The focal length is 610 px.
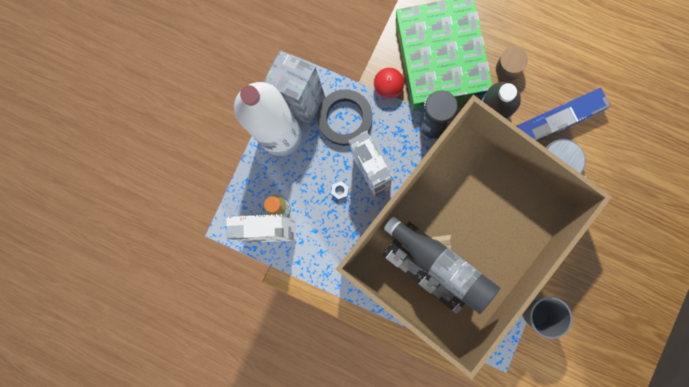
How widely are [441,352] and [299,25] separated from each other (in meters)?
1.407

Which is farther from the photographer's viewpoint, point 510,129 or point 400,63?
point 400,63

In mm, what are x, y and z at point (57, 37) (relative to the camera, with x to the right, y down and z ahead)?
(-1020, -556, 2170)

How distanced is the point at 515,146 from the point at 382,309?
414 millimetres

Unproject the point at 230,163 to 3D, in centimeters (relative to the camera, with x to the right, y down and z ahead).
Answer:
(-38.8, -10.3, 207.6)

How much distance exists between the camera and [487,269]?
122.6 cm

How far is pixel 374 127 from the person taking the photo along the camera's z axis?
1279 mm

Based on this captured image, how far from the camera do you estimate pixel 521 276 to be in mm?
1221

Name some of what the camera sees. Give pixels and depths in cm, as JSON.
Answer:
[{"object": "box", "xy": [566, 115], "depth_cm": 121.7}, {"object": "bottle", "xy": [446, 267], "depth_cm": 107.9}, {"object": "nut", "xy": [336, 186], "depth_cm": 125.2}]

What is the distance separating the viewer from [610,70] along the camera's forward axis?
1.263m

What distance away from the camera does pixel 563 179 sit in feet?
3.722

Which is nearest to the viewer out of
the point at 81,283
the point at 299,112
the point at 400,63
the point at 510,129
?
the point at 510,129

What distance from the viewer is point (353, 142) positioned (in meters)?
1.098

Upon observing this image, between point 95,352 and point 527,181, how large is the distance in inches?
60.35

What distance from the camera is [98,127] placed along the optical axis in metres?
2.120

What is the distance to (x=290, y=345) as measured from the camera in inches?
78.32

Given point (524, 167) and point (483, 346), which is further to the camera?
point (524, 167)

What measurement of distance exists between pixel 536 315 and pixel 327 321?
0.913 meters
